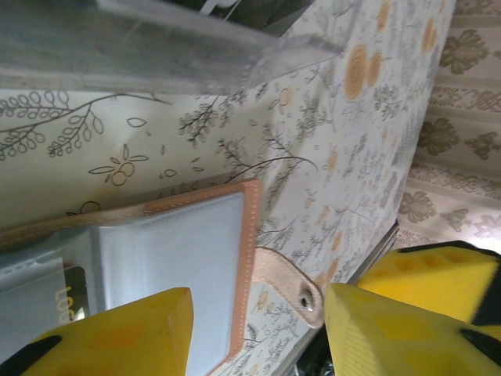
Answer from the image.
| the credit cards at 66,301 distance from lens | 82 mm. |
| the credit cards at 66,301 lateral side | Left. |
